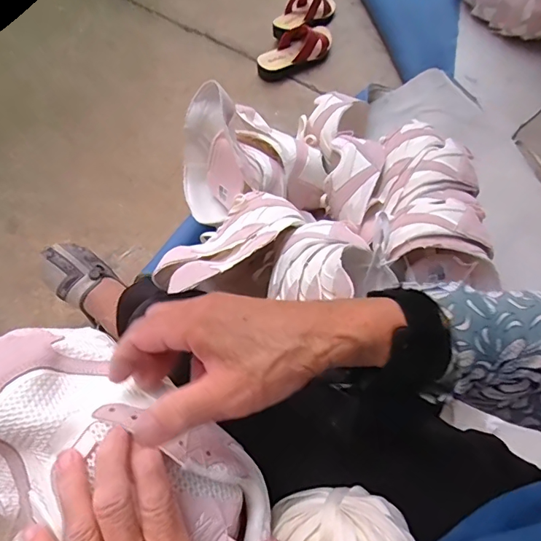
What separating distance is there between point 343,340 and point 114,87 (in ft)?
3.518

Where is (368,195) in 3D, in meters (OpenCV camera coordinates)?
(0.140, -0.107, 0.655)

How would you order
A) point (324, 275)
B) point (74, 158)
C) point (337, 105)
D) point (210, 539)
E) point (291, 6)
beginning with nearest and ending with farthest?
point (210, 539) → point (324, 275) → point (337, 105) → point (74, 158) → point (291, 6)

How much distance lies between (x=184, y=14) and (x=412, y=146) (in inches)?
38.39

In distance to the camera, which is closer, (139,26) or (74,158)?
(74,158)

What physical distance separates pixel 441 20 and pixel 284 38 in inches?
21.38

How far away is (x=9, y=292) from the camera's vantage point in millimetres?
819

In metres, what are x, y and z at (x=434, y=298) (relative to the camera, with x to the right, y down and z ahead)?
(0.093, 0.016, 0.258)

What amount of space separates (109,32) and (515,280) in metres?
1.195

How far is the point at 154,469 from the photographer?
0.855 ft

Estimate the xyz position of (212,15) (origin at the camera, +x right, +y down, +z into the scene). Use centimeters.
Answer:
(-16.5, -72.6, 130.1)

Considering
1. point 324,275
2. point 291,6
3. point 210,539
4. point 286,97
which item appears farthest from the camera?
point 291,6

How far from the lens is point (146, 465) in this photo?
0.859 feet

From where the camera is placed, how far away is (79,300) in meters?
0.689

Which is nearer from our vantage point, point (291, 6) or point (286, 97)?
point (286, 97)

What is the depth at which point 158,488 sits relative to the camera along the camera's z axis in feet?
0.826

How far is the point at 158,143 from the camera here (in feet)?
3.317

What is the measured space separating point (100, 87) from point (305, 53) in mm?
519

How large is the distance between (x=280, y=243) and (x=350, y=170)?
0.166 meters

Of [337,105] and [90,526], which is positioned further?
[337,105]

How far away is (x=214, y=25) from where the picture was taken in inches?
50.23

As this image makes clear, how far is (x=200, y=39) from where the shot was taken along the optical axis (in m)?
1.200

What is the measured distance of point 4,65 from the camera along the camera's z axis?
110.3 cm
